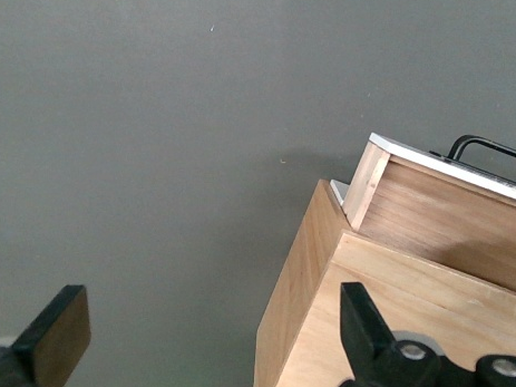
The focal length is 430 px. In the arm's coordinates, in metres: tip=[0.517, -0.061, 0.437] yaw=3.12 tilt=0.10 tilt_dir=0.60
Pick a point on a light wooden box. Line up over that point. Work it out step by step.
Light wooden box: pixel (444, 241)
Where the gripper would land: (262, 146)
Error right in the picture ≈ 0.199 m
Error up in the picture ≈ -0.083 m
Picture right, in the arm's axes = (cos(yaw), sin(yaw)) = (cos(3.12), sin(3.12)) = (-1.000, 0.022)
Picture up, in the arm's axes = (-sin(yaw), cos(yaw)) = (-0.022, -1.000)
Move = error right × picture right + error up × picture up = 0.199 × (-1.000, 0.022) + (-0.083) × (-0.022, -1.000) = (-0.197, 0.087) m
New position = tip + move = (0.517, -0.061) + (-0.197, 0.087) = (0.320, 0.026) m
Length of the move = √((-0.197)² + 0.087²) = 0.215 m
Lined up before the move (within 0.02 m)? 0.215 ≥ 0.02, so no
